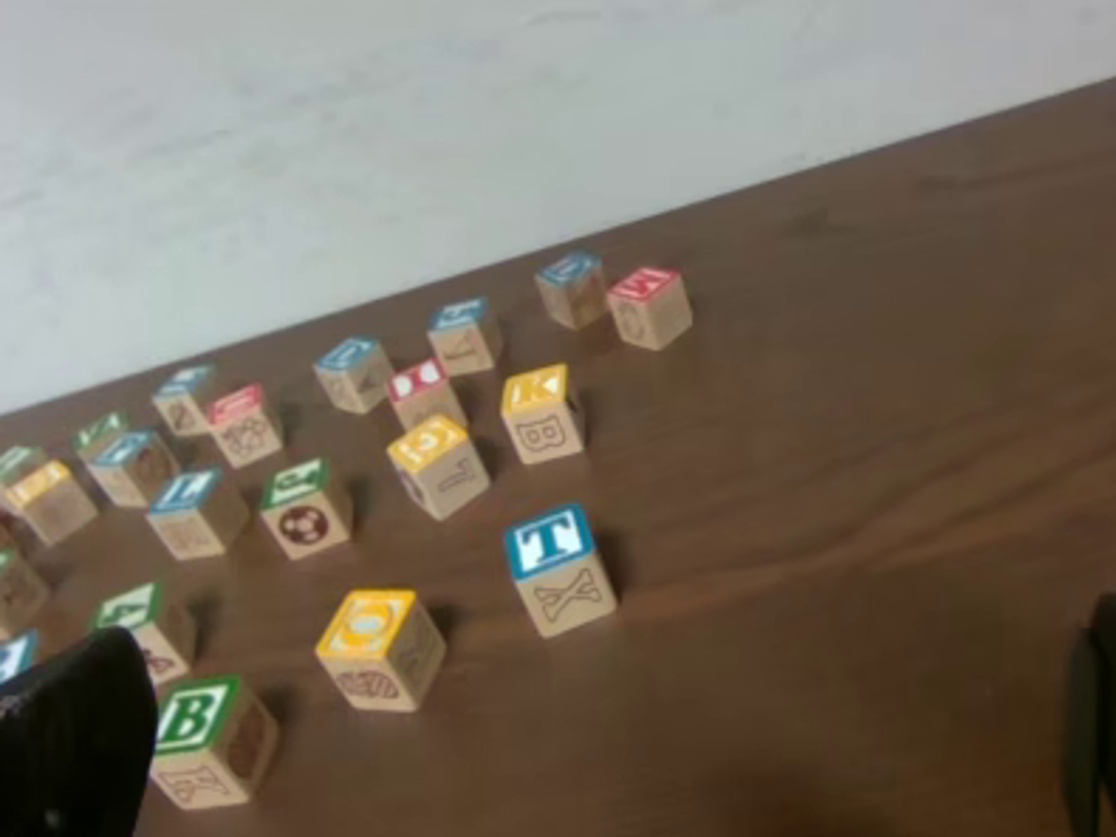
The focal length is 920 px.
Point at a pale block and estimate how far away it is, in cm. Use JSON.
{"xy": [216, 725], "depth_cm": 30.2}
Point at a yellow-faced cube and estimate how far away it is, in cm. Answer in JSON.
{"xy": [380, 646], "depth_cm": 31.0}
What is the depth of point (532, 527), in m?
0.338
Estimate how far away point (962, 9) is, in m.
0.553
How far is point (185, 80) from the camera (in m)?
0.563
